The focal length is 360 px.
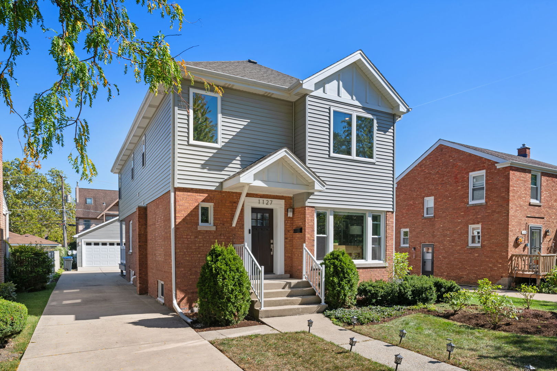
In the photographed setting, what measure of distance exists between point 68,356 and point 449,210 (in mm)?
17700

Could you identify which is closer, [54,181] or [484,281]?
[484,281]

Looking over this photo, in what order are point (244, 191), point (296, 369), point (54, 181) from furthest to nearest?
point (54, 181), point (244, 191), point (296, 369)

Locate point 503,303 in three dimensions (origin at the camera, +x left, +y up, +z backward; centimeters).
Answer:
(-477, -250, -767)

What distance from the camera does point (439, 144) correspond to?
19609mm

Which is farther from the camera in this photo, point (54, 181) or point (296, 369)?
point (54, 181)

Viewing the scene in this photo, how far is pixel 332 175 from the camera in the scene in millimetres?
11000

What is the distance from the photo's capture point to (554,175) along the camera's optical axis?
17875 millimetres

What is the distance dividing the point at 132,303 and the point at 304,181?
611 cm

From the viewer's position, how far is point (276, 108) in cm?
1083

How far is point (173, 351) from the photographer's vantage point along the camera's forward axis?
601 cm

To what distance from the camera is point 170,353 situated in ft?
19.4

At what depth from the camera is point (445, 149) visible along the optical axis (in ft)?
63.0

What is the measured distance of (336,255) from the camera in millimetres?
9477

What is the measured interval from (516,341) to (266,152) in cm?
720

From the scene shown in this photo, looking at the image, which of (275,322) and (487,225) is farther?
(487,225)

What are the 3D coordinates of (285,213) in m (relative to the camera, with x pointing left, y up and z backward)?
(-0.20, -0.84, -10.74)

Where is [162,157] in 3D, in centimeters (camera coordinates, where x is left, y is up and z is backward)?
(329, 78, -1023)

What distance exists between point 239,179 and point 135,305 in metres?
4.96

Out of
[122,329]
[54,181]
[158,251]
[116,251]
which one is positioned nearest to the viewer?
[122,329]

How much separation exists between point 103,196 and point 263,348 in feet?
139

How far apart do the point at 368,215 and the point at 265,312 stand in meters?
5.10

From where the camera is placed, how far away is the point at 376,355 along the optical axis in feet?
19.2
